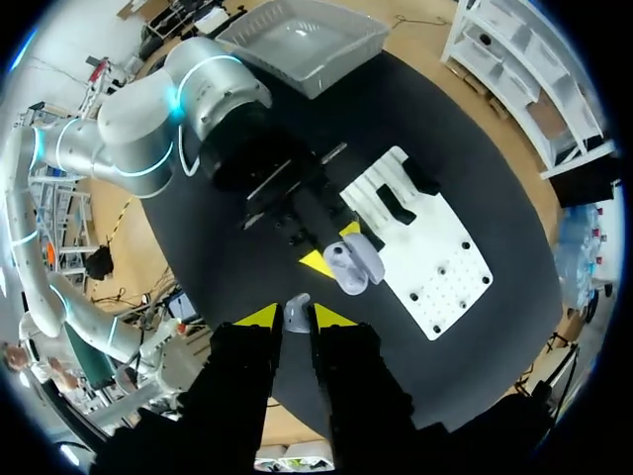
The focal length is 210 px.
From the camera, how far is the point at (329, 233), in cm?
18.5 centimeters, roughly.
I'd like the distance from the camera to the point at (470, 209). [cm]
26.7 centimeters or so.
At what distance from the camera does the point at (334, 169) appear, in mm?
The camera is 323 millimeters from the point at (334, 169).
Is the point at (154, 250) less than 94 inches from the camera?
yes
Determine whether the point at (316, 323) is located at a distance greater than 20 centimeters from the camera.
no
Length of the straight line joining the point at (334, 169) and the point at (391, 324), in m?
0.267 meters or so.
